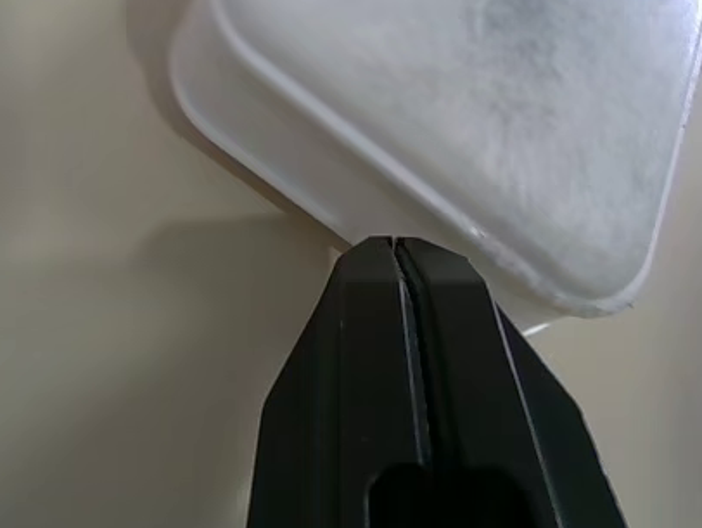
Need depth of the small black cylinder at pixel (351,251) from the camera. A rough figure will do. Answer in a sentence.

This image doesn't seem to have a small black cylinder in it.

depth from camera for the white box at pixel (488,23)
A rough figure will do. Answer in a sentence.

The z-distance from the camera to the white box at pixel (488,23) is 10 cm.

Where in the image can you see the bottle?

There isn't a bottle in this view.

